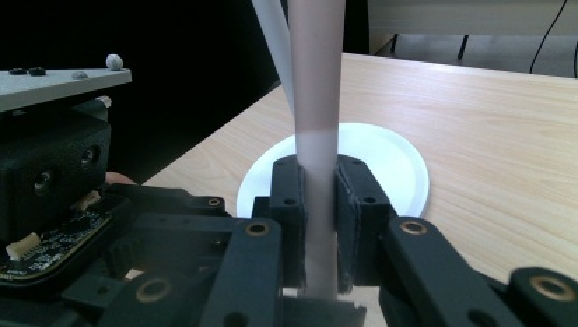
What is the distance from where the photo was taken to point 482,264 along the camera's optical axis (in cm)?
23.5

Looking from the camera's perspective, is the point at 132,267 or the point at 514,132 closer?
the point at 132,267

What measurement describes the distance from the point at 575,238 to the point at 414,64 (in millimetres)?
328

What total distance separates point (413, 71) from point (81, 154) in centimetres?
46.2

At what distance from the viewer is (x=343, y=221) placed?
8.7 centimetres

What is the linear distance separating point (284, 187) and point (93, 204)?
0.092 m

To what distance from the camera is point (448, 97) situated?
39.8 cm

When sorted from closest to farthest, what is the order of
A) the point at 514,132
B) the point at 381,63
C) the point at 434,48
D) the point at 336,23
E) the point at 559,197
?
the point at 336,23 → the point at 559,197 → the point at 514,132 → the point at 381,63 → the point at 434,48

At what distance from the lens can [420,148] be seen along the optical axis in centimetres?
34.5

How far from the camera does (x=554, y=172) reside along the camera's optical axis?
0.900 ft

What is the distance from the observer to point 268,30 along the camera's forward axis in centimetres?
21.9

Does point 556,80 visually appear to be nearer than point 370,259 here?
No

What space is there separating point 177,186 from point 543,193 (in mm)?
414

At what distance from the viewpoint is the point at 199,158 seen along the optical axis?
1.520 feet

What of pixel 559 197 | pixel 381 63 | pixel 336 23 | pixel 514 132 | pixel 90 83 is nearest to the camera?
pixel 336 23

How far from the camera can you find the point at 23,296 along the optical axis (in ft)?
0.289

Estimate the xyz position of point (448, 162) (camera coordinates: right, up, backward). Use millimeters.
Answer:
(167, 1, -318)

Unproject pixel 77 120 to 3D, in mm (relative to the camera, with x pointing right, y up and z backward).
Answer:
(-85, 17, -122)

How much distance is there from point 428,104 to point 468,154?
0.347 feet

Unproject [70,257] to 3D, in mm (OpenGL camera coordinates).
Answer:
(-72, -31, -99)

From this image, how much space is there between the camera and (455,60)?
149.7 cm

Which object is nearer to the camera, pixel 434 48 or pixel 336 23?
pixel 336 23

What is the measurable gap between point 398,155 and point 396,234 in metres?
0.282
